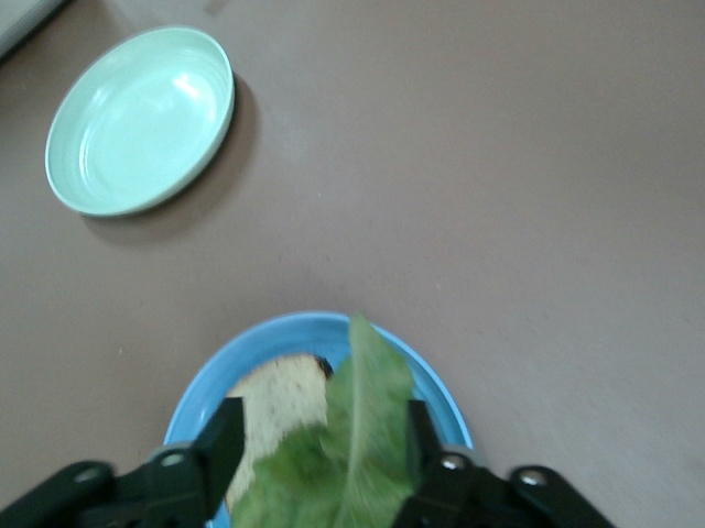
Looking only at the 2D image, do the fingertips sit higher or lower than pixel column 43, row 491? higher
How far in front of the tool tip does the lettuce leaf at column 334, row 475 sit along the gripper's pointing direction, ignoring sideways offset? 0.059 meters
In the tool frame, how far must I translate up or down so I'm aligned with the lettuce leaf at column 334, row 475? 0.061 meters down
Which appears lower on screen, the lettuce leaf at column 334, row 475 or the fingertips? the lettuce leaf at column 334, row 475
